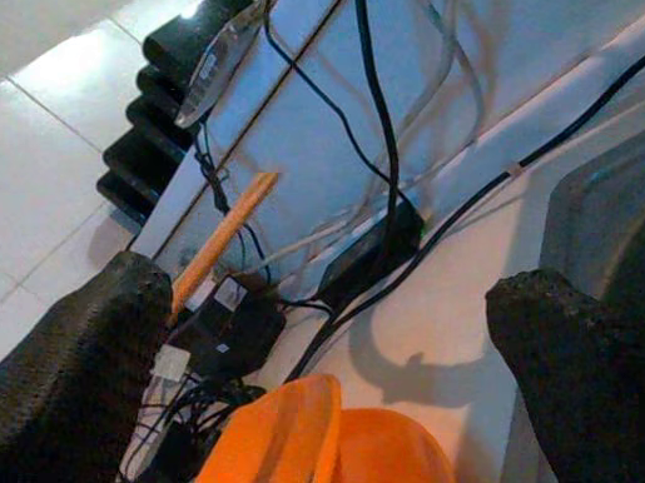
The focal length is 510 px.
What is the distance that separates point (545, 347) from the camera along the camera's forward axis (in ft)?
0.277

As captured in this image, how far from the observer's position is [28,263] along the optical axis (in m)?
0.744

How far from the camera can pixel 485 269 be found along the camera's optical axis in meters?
0.351

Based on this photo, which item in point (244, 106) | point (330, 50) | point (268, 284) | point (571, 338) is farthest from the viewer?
point (268, 284)

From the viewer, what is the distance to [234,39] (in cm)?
39.4

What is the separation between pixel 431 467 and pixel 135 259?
0.196 m

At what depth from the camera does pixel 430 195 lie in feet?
1.517

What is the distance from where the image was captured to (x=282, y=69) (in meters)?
0.427

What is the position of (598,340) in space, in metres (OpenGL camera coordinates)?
(0.039, -0.014, -0.073)

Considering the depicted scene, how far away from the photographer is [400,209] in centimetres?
47.9

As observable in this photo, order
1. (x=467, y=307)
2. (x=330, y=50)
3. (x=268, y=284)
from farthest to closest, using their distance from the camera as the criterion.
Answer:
(x=268, y=284)
(x=330, y=50)
(x=467, y=307)

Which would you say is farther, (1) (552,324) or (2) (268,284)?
(2) (268,284)

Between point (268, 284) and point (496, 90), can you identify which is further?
point (268, 284)

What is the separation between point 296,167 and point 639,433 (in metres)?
0.458

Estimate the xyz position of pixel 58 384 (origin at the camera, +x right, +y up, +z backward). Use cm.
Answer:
(-3.3, -1.8, -6.0)

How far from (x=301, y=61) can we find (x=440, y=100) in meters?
0.118

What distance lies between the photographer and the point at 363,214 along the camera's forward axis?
1.684 feet

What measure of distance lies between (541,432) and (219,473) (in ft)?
1.049

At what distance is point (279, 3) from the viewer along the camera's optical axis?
38.4 cm

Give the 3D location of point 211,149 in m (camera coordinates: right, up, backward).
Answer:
(-0.118, 0.097, -0.523)

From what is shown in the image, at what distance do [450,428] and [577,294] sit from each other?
210 mm

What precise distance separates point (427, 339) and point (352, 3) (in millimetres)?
247

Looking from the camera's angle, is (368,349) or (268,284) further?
(268,284)
